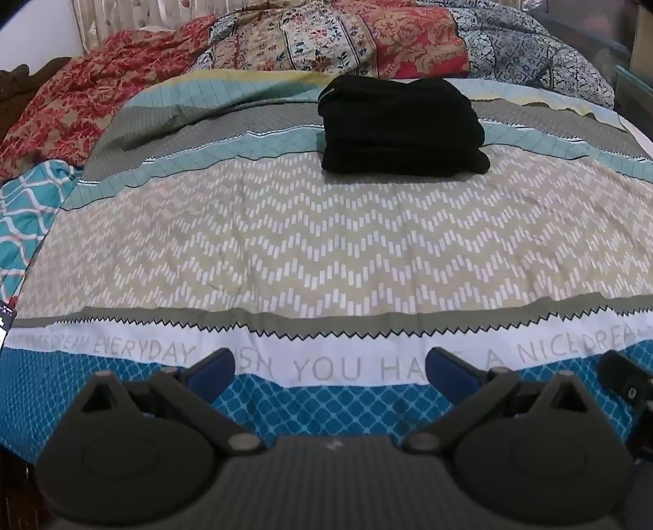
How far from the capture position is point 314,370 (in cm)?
22.9

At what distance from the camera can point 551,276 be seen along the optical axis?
239 millimetres

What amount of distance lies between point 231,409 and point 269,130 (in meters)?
0.451

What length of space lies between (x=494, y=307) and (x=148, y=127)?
2.432ft

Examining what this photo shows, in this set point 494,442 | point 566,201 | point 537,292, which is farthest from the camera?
point 566,201

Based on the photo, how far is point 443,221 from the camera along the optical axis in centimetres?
30.8

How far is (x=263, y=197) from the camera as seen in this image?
0.364m

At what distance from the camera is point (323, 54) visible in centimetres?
50.5

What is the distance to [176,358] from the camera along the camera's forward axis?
237 millimetres

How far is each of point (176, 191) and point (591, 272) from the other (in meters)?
0.550

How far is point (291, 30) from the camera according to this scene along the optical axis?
0.512 meters

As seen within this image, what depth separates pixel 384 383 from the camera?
21.6cm

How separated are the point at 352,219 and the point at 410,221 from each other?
0.062 metres

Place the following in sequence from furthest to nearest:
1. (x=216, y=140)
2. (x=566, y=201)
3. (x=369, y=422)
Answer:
(x=216, y=140) > (x=566, y=201) > (x=369, y=422)

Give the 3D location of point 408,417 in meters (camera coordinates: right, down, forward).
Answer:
(0.052, 0.098, 0.194)

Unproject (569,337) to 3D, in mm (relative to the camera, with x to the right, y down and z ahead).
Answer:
(202, 51, 201)

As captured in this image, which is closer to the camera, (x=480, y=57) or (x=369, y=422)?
(x=369, y=422)

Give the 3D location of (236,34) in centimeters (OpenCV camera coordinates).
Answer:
(-27.6, -69.6, 61.9)

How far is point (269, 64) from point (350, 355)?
0.607m

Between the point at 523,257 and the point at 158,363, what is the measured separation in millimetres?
361

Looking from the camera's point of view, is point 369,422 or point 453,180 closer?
point 369,422

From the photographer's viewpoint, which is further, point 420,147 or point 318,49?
point 318,49

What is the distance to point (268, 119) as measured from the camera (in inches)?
19.66
